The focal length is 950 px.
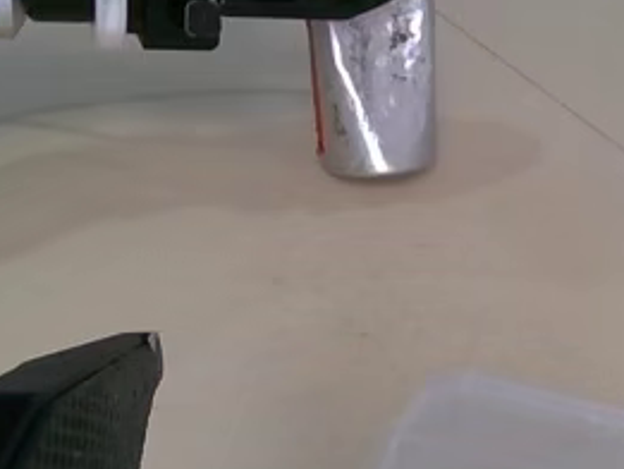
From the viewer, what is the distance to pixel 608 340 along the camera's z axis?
34.2cm

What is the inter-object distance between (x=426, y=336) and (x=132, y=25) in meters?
0.16

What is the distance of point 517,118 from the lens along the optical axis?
49.5 centimetres

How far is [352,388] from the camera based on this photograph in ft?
1.04

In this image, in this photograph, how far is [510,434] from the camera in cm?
28.6

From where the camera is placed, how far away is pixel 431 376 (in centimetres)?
32.3

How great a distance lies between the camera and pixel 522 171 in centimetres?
44.8

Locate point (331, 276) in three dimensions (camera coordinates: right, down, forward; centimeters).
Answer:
(0.8, 1.6, 37.1)

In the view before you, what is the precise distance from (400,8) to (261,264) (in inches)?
4.67

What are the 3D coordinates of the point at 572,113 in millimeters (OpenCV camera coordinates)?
(140, -65, 501)

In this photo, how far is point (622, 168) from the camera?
0.46 m

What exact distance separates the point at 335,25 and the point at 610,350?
6.71 inches

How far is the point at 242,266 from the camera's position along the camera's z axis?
37.4cm

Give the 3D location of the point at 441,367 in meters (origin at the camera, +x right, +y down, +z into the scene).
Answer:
(0.045, 0.047, 0.327)

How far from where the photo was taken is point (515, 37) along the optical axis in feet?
1.92

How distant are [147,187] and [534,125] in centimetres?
20.2

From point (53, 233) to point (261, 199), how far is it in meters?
0.09

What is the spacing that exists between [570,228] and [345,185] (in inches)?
4.02
